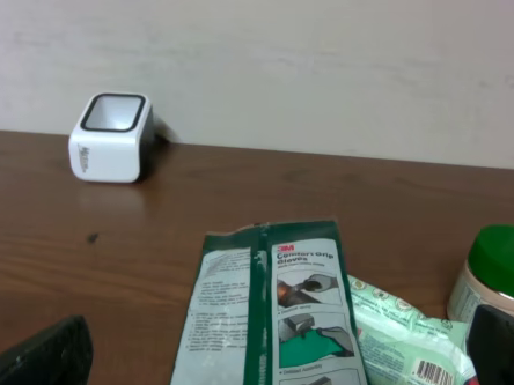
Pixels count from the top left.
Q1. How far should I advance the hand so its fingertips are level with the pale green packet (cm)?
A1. 11.5 centimetres

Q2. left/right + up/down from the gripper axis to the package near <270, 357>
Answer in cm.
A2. 0.3 centimetres left, 13.0 centimetres down

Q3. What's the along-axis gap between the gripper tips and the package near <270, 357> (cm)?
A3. 11.8 centimetres

